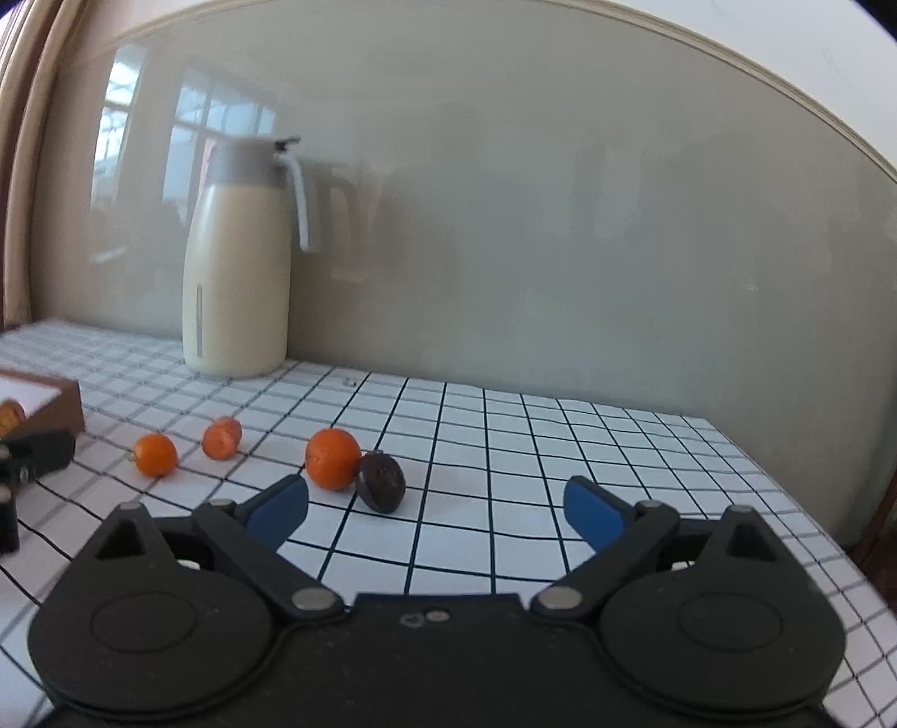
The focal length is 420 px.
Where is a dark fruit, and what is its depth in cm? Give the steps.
Position in the image: (378, 484)
Edge pixels: (374, 510), (387, 455)
Span in pixels = √((387 - 374)² + (510 - 455)²) = 57 px
Real span ≈ 3.8 cm
Depth = focal length × real span / span in pixels = 420 × 3.8 / 57 = 28.0 cm
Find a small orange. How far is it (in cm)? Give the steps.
Position in the image: (331, 451)
Edge pixels: (324, 488), (339, 429)
Span in pixels = √((339 - 324)² + (488 - 429)²) = 61 px
Real span ≈ 4.3 cm
Depth = focal length × real span / span in pixels = 420 × 4.3 / 61 = 29.6 cm
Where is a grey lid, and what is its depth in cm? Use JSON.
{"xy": [235, 160], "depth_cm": 37.1}
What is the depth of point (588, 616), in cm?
5.4
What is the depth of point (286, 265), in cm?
45.3
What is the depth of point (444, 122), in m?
0.450
